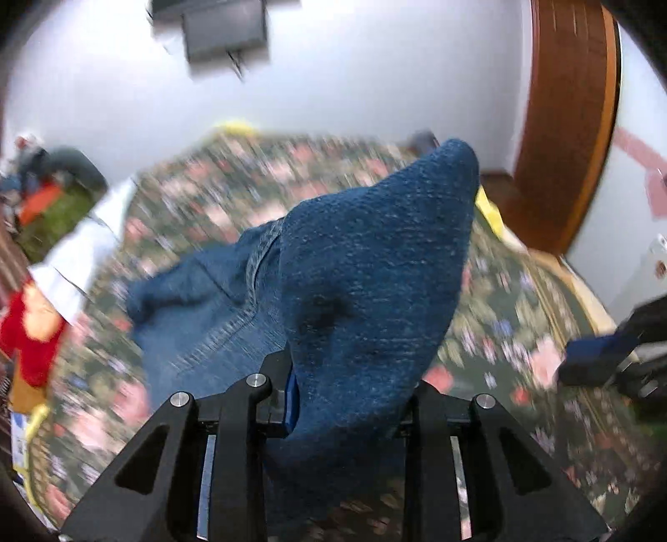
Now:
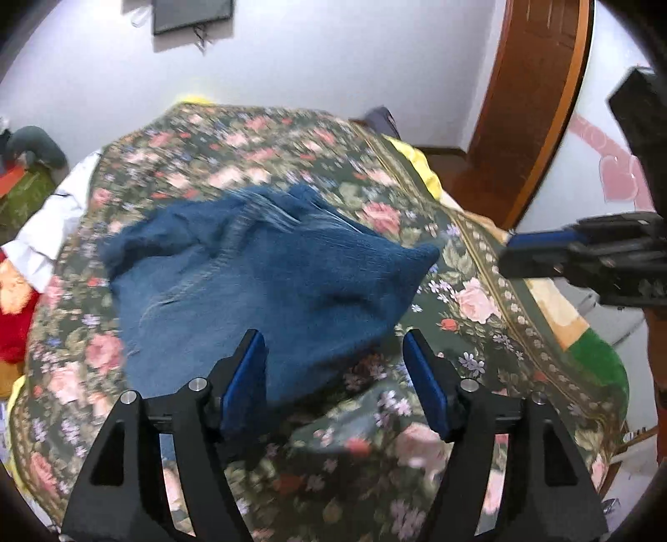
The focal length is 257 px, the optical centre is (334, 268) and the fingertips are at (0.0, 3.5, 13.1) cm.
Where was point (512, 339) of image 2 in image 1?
[582, 403]
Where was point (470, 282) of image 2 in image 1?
[543, 342]
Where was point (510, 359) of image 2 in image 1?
[579, 430]
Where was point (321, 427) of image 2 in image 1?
[375, 515]
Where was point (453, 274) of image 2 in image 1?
[526, 333]
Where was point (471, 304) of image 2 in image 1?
[544, 369]
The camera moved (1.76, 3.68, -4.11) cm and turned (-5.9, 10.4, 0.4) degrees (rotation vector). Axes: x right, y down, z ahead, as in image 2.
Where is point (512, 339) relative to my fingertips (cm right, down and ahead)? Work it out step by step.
Same point in image 1: (582, 403)
Lens distortion: too large to triangulate
Depth by eye ≈ 22.9 cm
Right of the camera ≈ 20.1 cm
Down from the camera ≈ 7.9 cm
Offset = (right, down, depth) − fingertips = (20.1, 7.9, 22.9) − (0.0, 3.5, 13.1) = (20.1, 4.4, 9.8) cm
Between the fingers? no
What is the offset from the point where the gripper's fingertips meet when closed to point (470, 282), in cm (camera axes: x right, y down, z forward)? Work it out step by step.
Same point in image 1: (543, 342)
Lens distortion: too large to triangulate
Depth by eye ≈ 28.1 cm
Right of the camera ≈ 16.6 cm
Down from the camera ≈ 1.7 cm
Offset = (right, down, depth) − fingertips = (16.6, 1.7, 28.1) − (0.0, 3.5, 13.1) = (16.6, -1.8, 15.0) cm
Between the fingers? no
